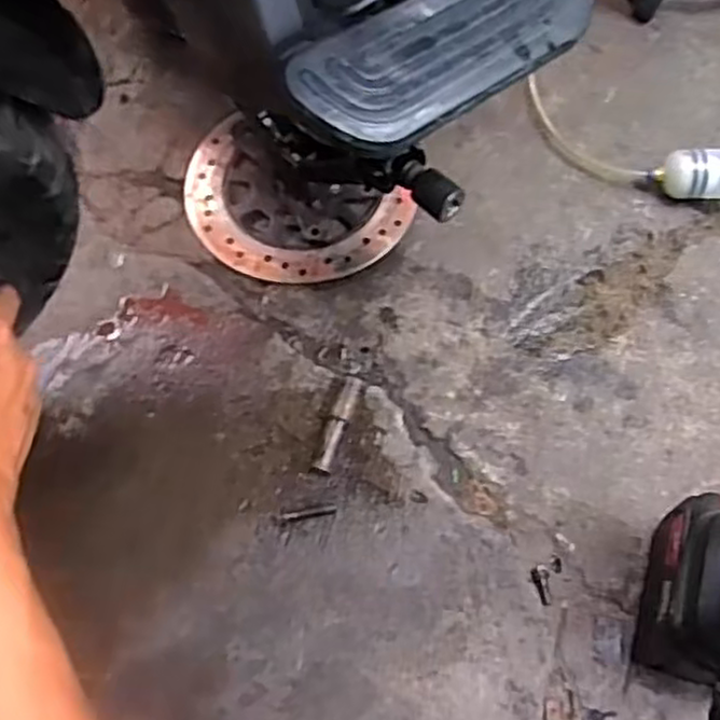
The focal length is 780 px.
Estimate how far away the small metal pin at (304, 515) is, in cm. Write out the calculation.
Edge pixels: (277, 519), (338, 507)
Real size ≈ 4.8 cm
Apparent size = √((338 − 277)² + (519 − 507)²) = 62 px
Depth = focal length × real size ÷ apparent size = 780 × 4.8 ÷ 62 = 60.4 cm
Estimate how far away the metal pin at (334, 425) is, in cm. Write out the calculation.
Edge pixels: (355, 376), (317, 473)
Real size ≈ 8.3 cm
Apparent size = √((355 − 317)² + (473 − 376)²) = 104 px
Depth = focal length × real size ÷ apparent size = 780 × 8.3 ÷ 104 = 62.3 cm
